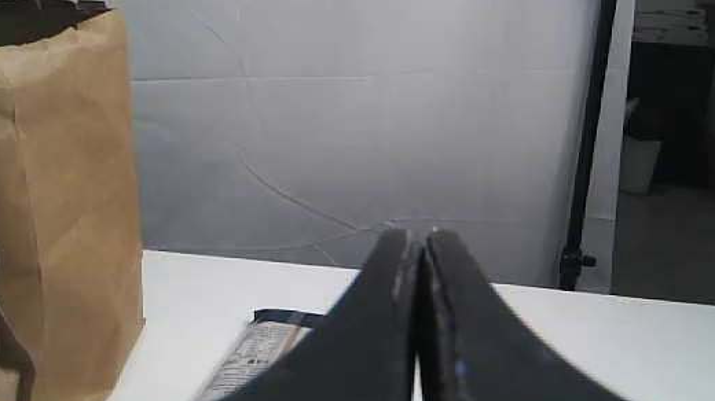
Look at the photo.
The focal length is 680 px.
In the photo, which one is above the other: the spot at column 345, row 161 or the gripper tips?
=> the spot at column 345, row 161
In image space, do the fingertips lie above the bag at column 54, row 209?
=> no
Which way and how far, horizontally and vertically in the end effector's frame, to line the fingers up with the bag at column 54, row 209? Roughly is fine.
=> left by 0.21 meters; down by 0.12 meters
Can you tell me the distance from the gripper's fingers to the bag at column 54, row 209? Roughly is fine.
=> 0.36 meters
